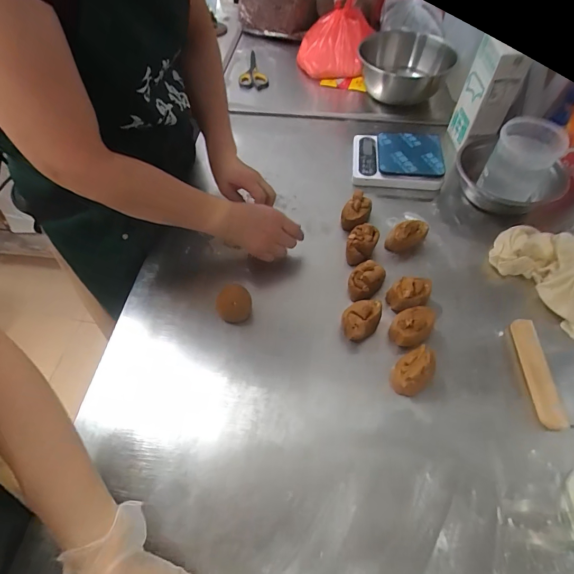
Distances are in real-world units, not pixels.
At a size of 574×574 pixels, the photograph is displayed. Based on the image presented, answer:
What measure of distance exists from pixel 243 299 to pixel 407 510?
0.336 metres

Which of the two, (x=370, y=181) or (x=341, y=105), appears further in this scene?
(x=341, y=105)

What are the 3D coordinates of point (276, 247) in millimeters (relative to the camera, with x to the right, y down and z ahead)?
(-17, -62, 572)

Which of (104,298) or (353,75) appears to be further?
(353,75)

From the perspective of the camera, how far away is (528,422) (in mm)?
465

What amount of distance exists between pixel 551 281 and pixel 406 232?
0.224 metres

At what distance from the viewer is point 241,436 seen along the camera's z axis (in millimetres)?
462

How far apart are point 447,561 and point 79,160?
0.605m

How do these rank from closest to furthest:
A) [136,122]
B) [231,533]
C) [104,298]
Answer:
[231,533] → [136,122] → [104,298]

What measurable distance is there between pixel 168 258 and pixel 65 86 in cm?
30.5

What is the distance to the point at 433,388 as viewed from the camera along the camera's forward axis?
19.45 inches

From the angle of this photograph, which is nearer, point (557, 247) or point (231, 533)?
point (231, 533)

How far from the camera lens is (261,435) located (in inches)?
18.18

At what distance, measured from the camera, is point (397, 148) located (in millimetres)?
719

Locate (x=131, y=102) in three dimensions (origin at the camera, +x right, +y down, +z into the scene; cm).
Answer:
(-19.8, -23.4, 46.2)

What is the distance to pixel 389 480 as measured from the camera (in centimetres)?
43.1

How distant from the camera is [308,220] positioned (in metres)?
0.681

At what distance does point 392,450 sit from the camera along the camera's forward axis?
0.449 metres

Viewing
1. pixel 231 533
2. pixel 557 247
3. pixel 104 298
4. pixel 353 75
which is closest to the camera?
pixel 231 533

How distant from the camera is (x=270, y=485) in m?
0.433

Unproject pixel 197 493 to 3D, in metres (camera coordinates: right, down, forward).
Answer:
(-0.105, 0.245, 0.430)

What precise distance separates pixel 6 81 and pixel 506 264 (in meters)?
0.684

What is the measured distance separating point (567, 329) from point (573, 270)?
0.283 feet
